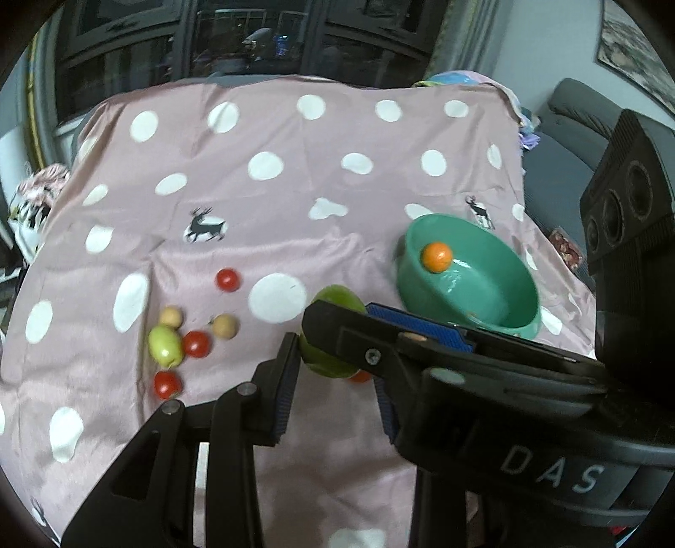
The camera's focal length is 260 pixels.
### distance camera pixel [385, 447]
The camera is 19.5 centimeters from pixel [385, 447].

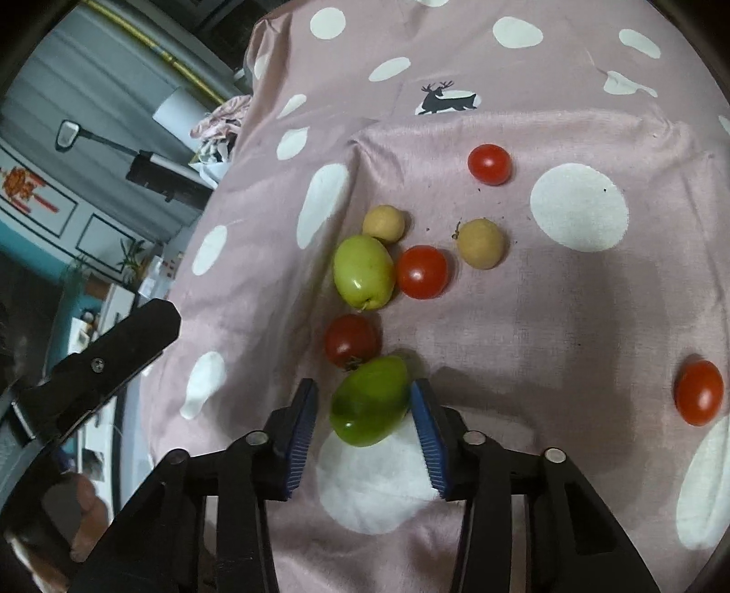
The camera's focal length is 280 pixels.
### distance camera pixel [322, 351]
The camera is 15.5 centimeters from pixel [322, 351].

